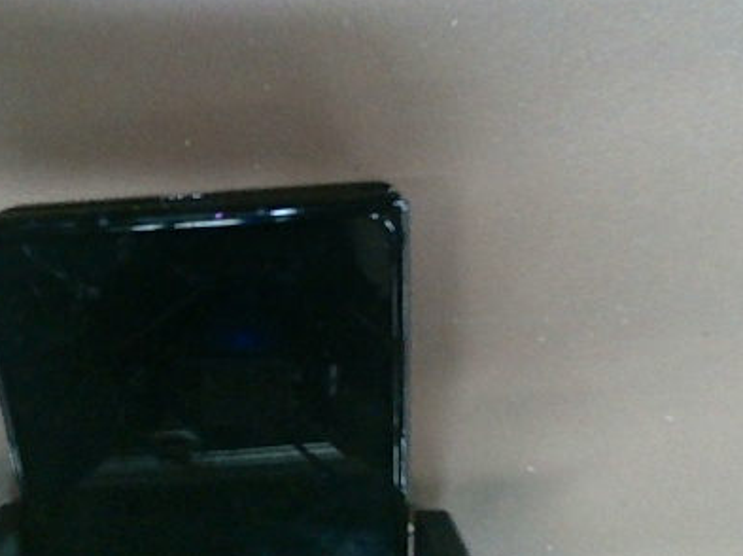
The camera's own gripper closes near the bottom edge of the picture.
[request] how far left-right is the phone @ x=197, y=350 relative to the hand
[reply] left by 0.4 cm
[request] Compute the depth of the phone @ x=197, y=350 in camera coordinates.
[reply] 12.4 cm
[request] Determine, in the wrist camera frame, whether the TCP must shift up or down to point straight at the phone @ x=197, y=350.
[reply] up
